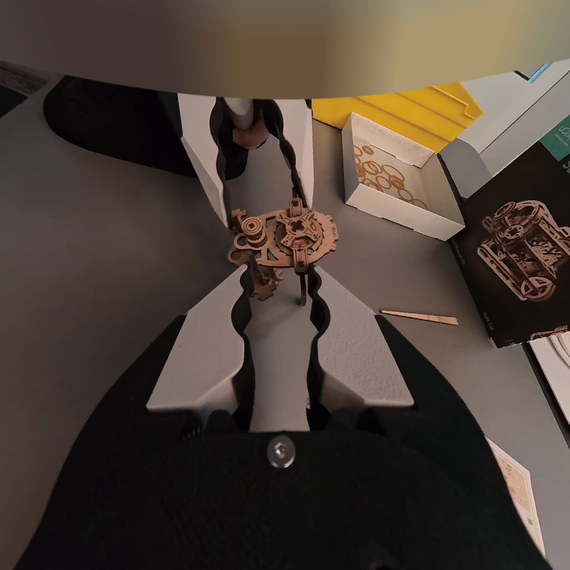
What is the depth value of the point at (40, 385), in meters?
About 0.134 m
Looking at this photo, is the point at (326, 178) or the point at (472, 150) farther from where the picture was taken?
The point at (472, 150)
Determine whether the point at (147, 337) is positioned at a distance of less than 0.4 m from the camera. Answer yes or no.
Yes
